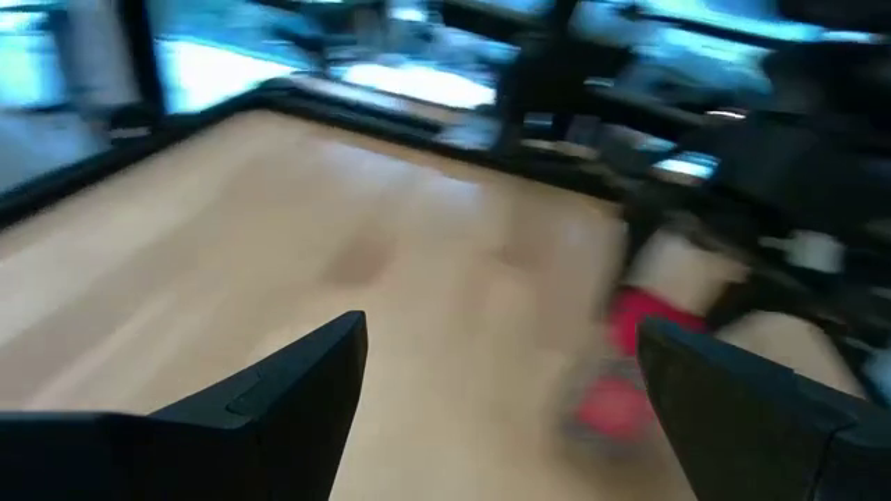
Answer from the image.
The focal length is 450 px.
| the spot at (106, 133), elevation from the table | 2 centimetres. |
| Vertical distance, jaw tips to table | 18 centimetres. |
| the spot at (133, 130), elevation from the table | 2 centimetres. |
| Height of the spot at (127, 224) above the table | 0 centimetres. |
